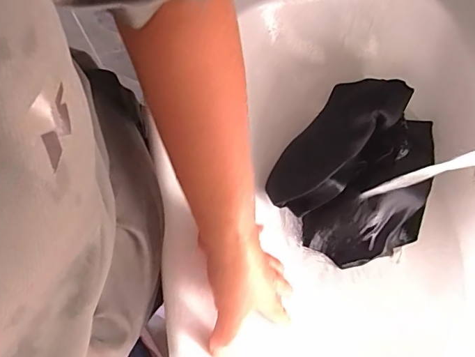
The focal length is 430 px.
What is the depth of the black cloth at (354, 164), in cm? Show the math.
Opposite edges: (348, 82), (348, 268)
Actual size ≈ 20.3 cm
Size in the image = 268 - 82 = 186 px
Distance = focal length · actual size / size in the image = 430 · 20.3 / 186 = 46.9 cm
